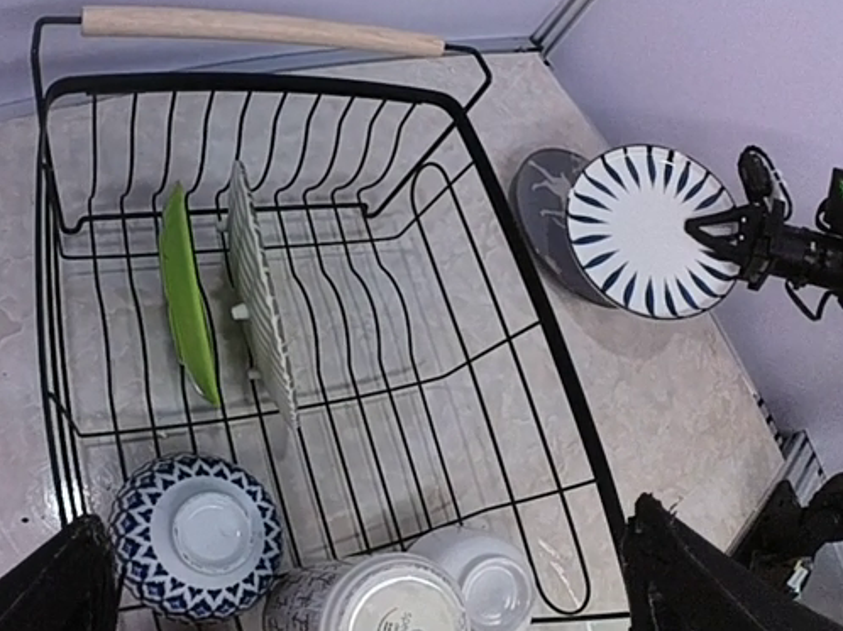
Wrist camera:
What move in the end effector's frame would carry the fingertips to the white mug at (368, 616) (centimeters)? 0.3 cm to the right, 18.7 cm down, 9.1 cm forward
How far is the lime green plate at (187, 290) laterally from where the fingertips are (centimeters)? 9.5 cm to the left
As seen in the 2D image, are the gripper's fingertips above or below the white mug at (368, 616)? Above
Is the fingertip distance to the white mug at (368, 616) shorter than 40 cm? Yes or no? Yes
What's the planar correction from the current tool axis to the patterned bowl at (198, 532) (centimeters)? 9.2 cm to the left, 19.0 cm down
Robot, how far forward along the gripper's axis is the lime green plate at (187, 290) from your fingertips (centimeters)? 21.6 cm
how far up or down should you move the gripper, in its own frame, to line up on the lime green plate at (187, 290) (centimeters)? 7.1 cm down
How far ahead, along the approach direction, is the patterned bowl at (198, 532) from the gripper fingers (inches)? 5.7 in
